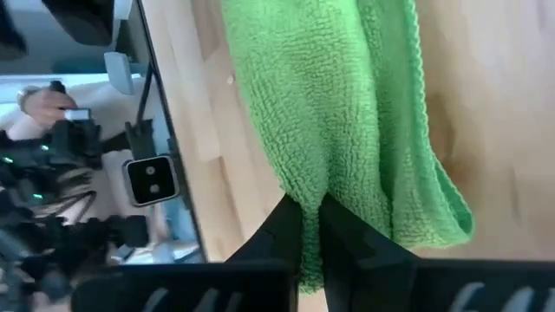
The z-distance from the camera to the towel near 329,113 is 10.2 centimeters.
The distance from the camera to the point at 388,89 is 9.7 centimeters.
The point at 252,209 lies at a distance from the point at 192,58 of about 13.1 centimeters.
The difference in camera distance, the point at 252,209 minus the point at 294,133, is 9.7 centimeters.
The z-distance from the camera to the point at 325,191 is 9.9 centimeters.
